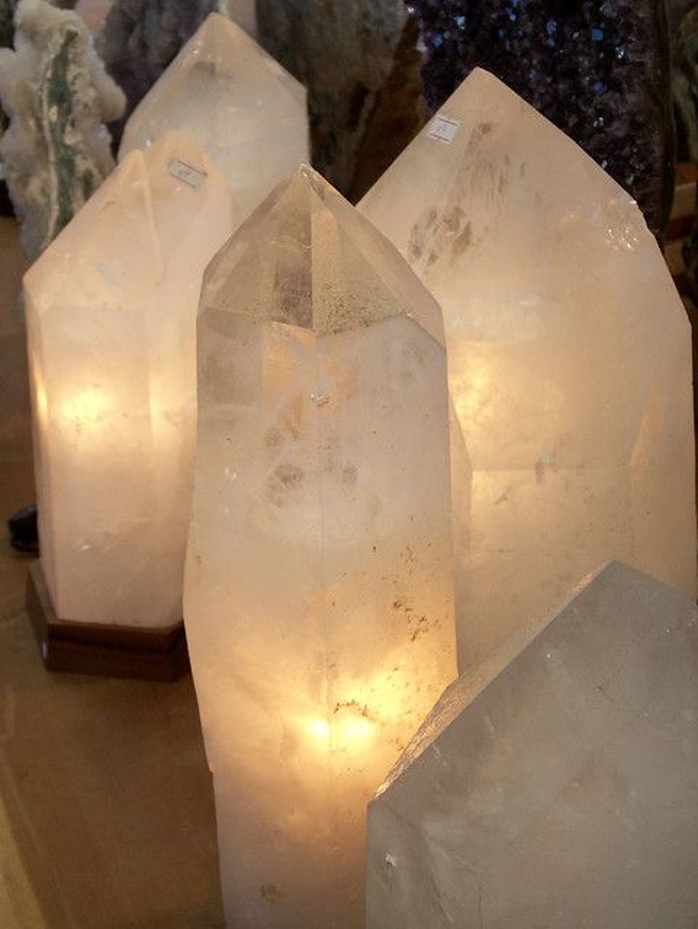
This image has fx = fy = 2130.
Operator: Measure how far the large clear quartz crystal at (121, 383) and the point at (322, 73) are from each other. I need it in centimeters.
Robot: 55.0 cm.
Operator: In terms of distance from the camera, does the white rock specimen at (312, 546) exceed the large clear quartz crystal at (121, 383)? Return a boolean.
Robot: False
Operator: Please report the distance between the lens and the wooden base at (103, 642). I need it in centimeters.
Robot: 147.3 cm.
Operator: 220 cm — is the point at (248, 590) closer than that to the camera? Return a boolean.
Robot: True
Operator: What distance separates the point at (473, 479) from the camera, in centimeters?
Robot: 128.0 cm.
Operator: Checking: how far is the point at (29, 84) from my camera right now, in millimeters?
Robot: 1688 mm.
